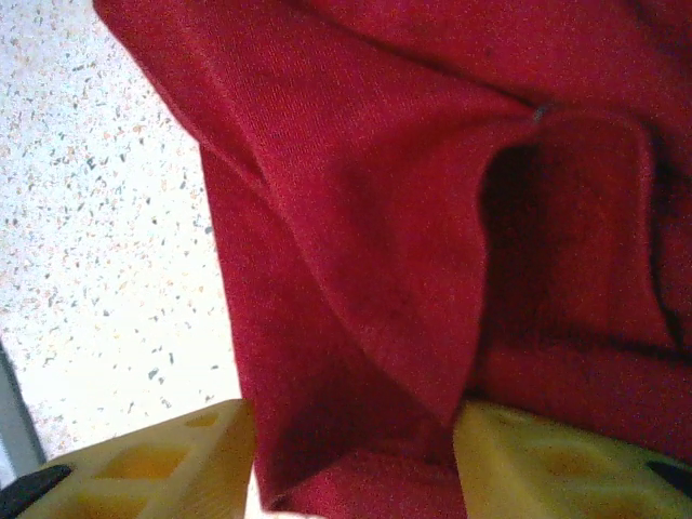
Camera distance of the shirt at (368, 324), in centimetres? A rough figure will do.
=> 9
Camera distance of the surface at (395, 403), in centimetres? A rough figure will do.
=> 10
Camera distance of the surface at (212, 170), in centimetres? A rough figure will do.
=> 13
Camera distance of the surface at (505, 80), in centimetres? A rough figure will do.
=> 8
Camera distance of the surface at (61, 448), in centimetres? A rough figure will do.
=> 16
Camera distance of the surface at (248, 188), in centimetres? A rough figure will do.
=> 12
